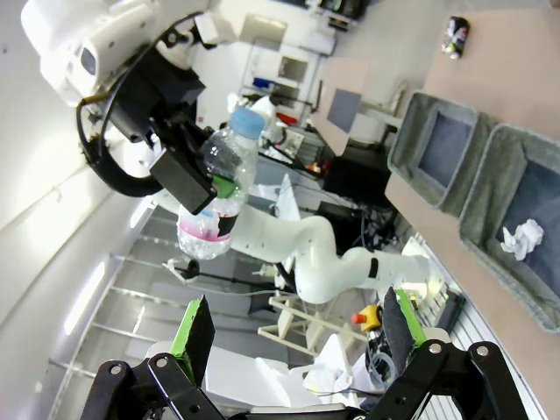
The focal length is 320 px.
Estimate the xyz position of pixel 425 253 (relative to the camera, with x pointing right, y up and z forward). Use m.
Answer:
(0.441, -0.131, 0.904)

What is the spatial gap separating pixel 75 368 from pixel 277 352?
85.34 inches

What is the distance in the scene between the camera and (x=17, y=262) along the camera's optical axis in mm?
1596

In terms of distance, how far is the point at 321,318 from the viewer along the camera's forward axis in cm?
239.1

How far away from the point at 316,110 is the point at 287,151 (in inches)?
24.64

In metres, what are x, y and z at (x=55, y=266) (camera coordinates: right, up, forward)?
(-1.868, -0.452, 2.195)

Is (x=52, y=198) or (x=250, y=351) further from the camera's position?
(x=250, y=351)

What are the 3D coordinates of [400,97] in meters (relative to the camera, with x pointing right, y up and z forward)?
(1.105, 1.033, 2.695)

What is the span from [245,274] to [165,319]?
141.5cm

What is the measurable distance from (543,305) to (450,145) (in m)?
0.46

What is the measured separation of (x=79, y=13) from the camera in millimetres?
215

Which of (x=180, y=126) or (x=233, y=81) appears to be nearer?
(x=180, y=126)

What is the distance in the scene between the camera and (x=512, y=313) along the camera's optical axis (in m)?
0.41

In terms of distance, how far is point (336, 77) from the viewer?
7.281 feet

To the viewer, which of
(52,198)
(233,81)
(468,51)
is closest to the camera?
(468,51)

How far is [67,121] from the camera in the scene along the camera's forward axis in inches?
78.48

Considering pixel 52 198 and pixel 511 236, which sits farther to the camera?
pixel 52 198

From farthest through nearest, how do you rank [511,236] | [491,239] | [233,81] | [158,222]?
1. [233,81]
2. [158,222]
3. [491,239]
4. [511,236]

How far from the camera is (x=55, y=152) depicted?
6.331ft

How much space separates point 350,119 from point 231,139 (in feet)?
5.46

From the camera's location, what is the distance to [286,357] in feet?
11.04

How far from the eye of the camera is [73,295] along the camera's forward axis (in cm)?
258.6

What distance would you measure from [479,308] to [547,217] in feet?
0.69
